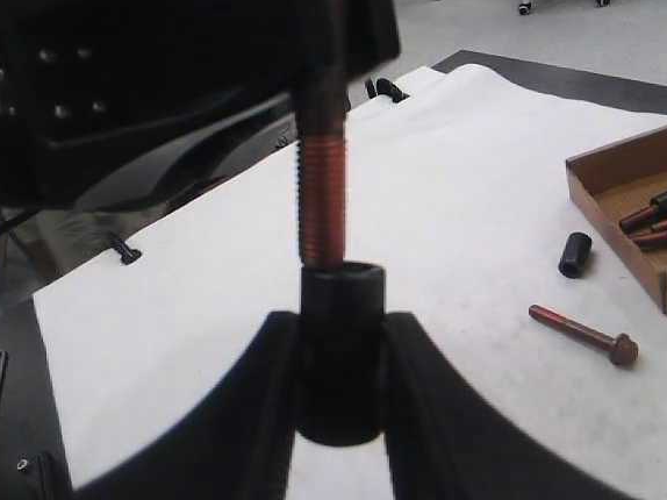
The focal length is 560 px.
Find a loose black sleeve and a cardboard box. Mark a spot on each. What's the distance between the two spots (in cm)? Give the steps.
Loose black sleeve: pixel (574, 254), depth ≈ 42.7 cm
Cardboard box: pixel (623, 249), depth ≈ 41.3 cm
Difference across the image ≈ 3.0 cm
Depth difference = 42.7 - 41.3 = 1.4 cm
Total distance = sqrt(difference across the image^2 + depth difference^2) = sqrt(3.0^2 + 1.4^2) = 3.3 cm
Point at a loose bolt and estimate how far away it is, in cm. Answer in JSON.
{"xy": [583, 334], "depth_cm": 37.7}
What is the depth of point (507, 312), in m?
0.423
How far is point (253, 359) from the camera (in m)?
0.092
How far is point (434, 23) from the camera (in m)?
3.426
